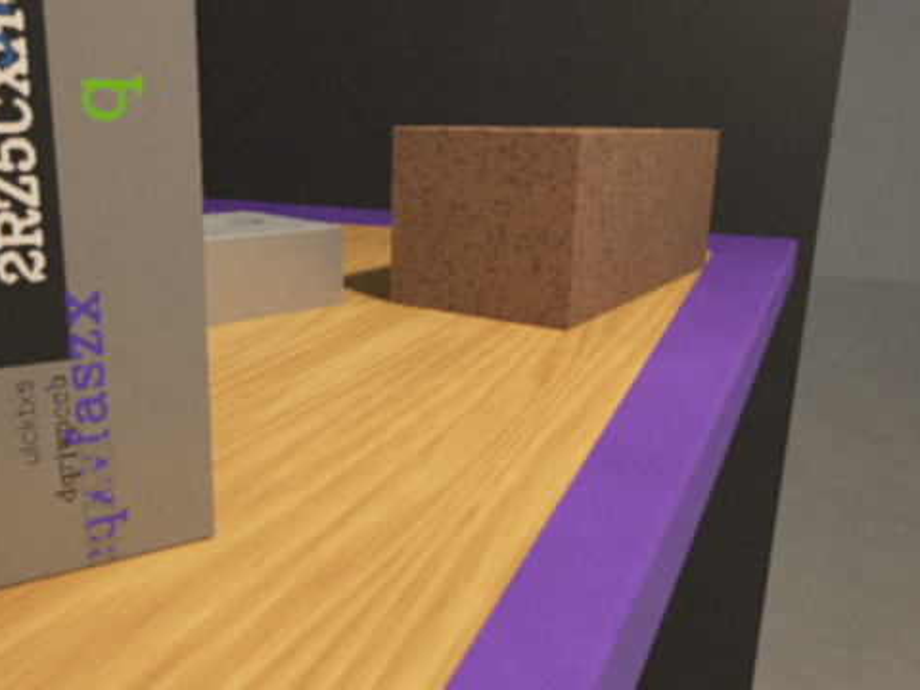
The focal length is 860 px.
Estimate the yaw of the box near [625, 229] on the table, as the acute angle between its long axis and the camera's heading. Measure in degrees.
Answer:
30
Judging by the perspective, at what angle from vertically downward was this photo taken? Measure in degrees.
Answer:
75
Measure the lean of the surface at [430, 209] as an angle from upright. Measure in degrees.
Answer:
0
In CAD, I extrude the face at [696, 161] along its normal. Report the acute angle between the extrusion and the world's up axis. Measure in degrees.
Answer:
90
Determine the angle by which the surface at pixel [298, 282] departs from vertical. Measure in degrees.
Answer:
0
